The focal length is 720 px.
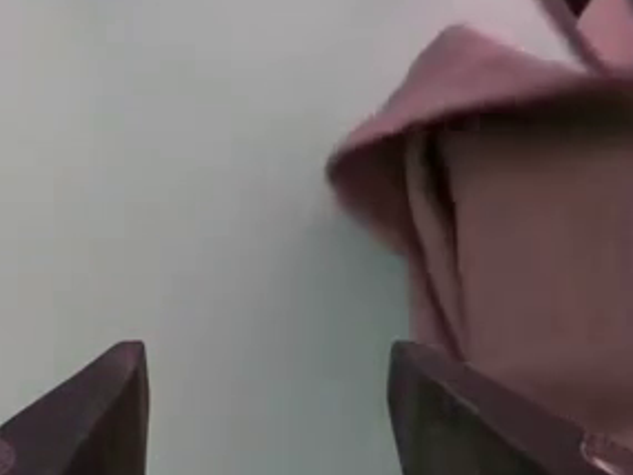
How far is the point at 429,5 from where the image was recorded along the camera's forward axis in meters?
0.572

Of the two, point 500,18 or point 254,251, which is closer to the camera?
point 254,251

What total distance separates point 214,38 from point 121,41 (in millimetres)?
64

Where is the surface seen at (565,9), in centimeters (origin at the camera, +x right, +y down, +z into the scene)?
(19.3, -18.1, 61.2)

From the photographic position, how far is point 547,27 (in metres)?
0.587

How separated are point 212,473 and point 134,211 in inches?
5.77

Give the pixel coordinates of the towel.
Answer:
(618, 247)

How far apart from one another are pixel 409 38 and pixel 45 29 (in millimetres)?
256

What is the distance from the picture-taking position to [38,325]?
31.3 cm

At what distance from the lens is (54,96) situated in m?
0.413

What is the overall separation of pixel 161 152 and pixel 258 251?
86mm

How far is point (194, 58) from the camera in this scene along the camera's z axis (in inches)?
18.44

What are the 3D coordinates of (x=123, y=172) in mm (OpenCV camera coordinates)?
(-108, -36, 388)

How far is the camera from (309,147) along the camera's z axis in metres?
0.439

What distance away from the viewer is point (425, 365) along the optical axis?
0.099 metres

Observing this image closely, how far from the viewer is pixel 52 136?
39.1cm

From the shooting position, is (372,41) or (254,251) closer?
(254,251)
